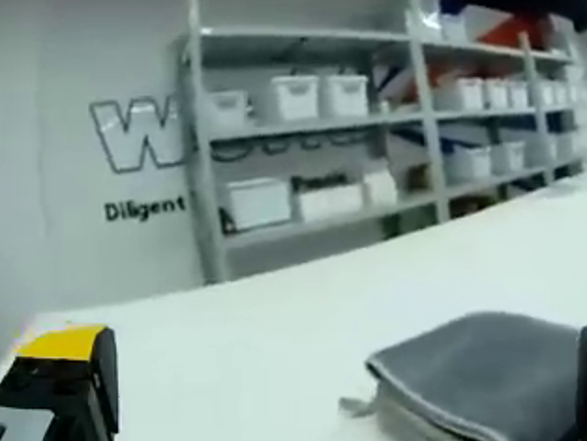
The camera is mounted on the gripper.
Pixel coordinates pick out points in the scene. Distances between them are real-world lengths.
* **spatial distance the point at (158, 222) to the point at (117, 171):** 39.4 cm.
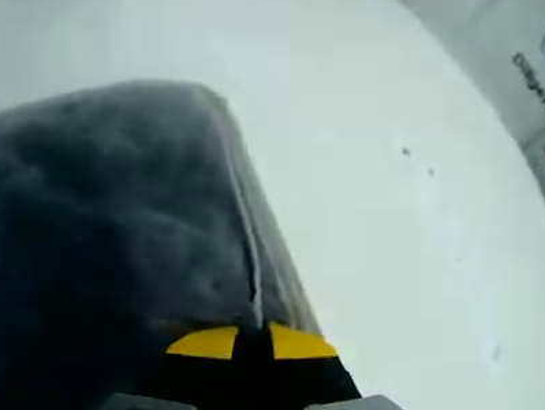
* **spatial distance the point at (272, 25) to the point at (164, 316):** 27.7 cm.
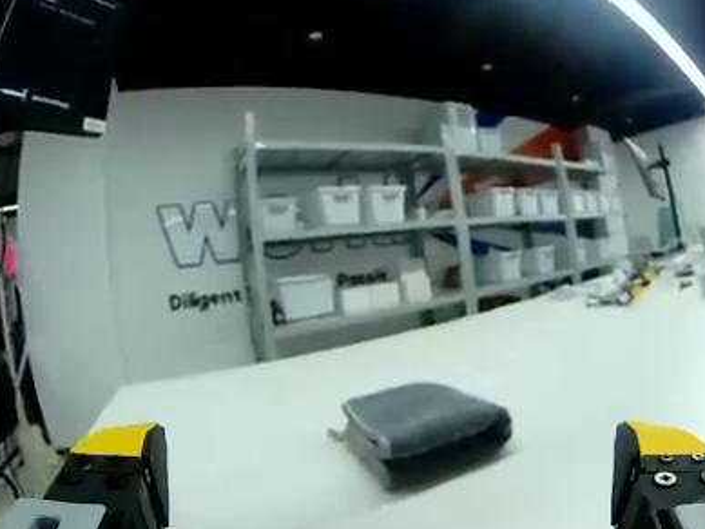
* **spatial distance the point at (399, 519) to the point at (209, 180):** 264.1 cm.
